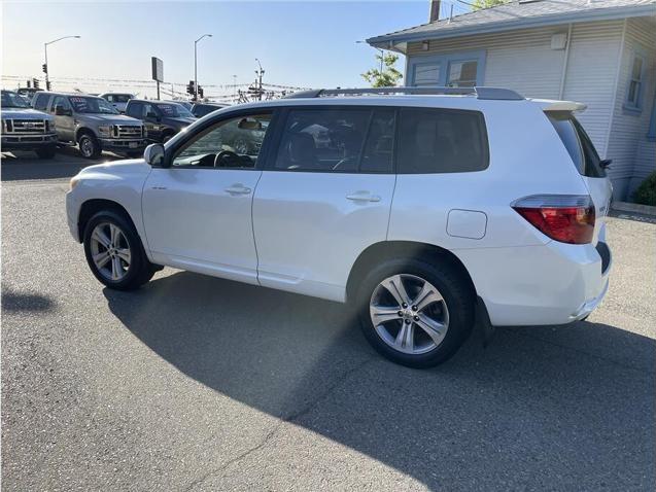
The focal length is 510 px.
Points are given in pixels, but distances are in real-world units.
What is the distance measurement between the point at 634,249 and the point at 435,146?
17.4 feet

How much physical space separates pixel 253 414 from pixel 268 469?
496 mm

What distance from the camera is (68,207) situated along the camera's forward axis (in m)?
5.00

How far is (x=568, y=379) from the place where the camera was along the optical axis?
3.49 m

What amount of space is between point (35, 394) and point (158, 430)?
0.91 metres

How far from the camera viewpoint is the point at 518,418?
3005mm

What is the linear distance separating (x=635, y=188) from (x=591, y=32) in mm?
3707

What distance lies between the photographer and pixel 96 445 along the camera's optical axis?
2679 mm

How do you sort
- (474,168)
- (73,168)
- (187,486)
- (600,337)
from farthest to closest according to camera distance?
1. (73,168)
2. (600,337)
3. (474,168)
4. (187,486)

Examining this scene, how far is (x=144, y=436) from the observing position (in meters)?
2.76

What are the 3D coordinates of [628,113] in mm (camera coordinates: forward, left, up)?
(10829, -6414, 2823)

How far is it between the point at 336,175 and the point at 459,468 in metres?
2.03

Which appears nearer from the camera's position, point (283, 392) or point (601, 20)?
point (283, 392)

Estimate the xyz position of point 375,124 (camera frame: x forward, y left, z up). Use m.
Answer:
(3.59, -0.33, 0.86)

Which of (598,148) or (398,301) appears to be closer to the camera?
(398,301)

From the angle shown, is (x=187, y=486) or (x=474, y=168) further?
(x=474, y=168)

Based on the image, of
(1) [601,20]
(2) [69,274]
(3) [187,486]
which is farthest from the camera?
(1) [601,20]

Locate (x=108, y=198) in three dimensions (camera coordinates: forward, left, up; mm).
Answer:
(4670, 2015, 440)

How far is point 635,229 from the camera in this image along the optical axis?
8.55 metres

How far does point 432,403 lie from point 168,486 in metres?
1.58

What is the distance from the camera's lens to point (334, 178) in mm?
3602

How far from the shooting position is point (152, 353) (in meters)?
3.67

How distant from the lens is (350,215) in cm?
348
